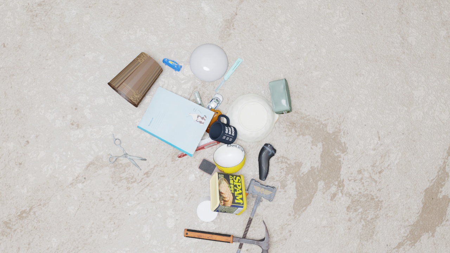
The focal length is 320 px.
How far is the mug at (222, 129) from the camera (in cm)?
117.7
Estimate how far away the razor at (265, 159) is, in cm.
121.1
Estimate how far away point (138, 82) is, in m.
1.110
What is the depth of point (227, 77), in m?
1.236
